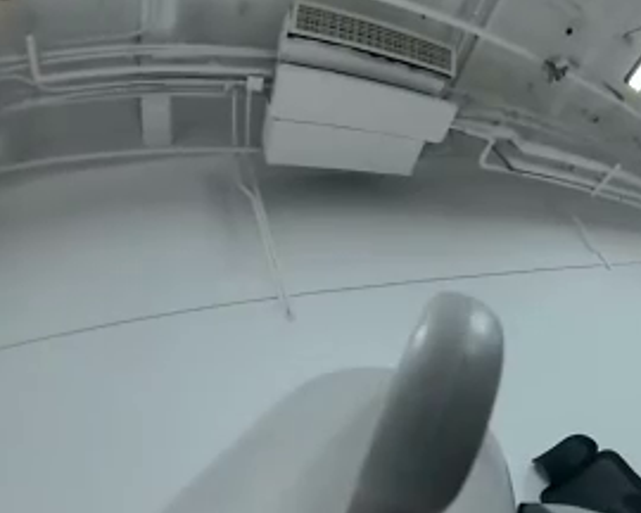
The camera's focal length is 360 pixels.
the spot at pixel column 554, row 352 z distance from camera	1.61 metres
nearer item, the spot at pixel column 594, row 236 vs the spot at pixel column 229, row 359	the spot at pixel column 229, row 359
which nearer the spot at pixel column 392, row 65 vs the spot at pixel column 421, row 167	the spot at pixel column 392, row 65
